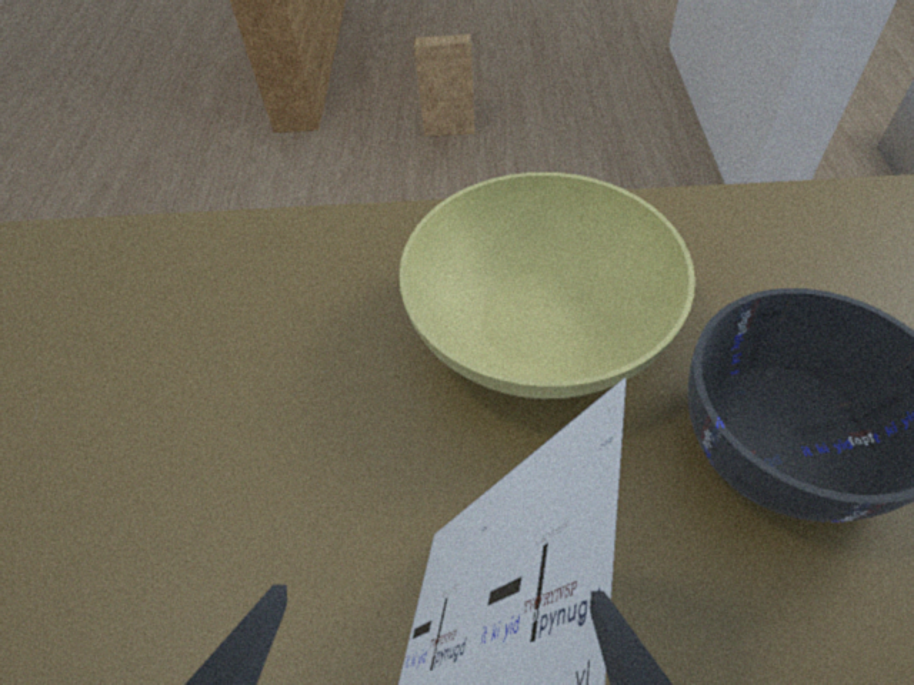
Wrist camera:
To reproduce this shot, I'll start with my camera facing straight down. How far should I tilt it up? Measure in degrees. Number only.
37
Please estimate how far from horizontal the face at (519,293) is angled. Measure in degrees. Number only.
0
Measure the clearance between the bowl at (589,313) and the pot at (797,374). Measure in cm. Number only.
1.1
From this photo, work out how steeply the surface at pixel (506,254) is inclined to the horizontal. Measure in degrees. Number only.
32
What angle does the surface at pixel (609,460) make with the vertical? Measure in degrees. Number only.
24
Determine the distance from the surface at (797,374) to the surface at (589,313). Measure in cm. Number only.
13.3
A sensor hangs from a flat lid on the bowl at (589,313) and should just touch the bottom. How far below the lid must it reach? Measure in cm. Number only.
5.2
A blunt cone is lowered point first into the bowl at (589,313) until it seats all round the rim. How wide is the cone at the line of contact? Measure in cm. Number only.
17.3
